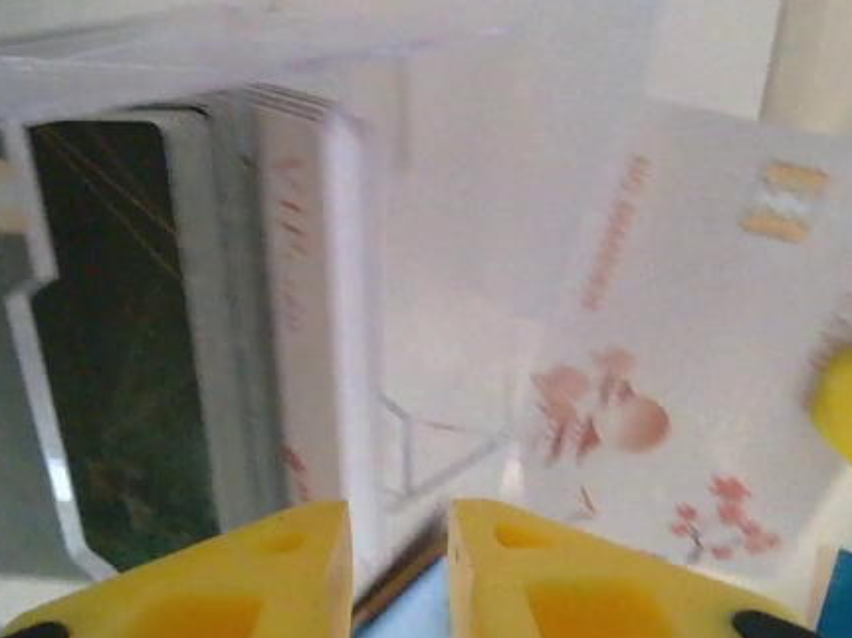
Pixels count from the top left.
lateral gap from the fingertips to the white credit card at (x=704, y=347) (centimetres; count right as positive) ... 5
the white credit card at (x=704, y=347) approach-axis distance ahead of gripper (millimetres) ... 36
